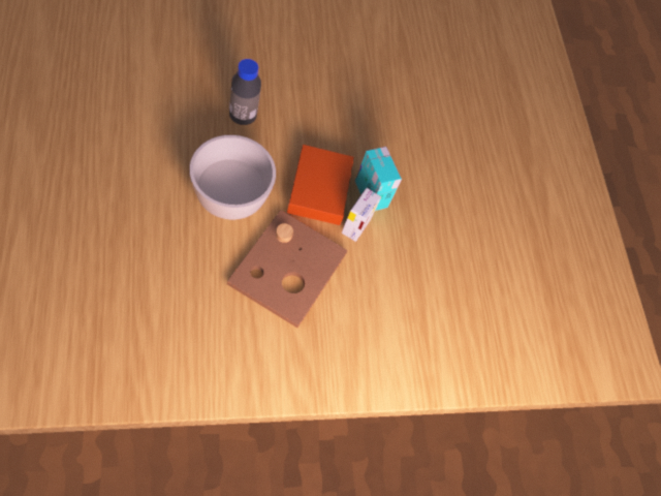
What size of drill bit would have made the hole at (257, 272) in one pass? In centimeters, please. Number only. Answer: 2.0
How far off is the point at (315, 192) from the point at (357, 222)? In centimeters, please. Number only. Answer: 8.7
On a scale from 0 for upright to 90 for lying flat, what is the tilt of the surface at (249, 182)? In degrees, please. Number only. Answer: 90
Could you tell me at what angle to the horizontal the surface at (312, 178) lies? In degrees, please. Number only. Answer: 0
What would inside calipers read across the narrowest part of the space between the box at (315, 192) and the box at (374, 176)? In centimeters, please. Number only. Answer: 1.1
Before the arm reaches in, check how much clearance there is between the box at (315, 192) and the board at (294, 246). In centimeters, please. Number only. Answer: 0.6
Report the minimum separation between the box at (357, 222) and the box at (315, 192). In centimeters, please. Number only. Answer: 0.9
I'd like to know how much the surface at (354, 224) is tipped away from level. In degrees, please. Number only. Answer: 90
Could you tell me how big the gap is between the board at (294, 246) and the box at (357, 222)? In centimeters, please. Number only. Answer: 2.6
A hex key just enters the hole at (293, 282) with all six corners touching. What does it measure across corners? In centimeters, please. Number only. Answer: 3.4
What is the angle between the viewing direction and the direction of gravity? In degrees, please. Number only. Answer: 29
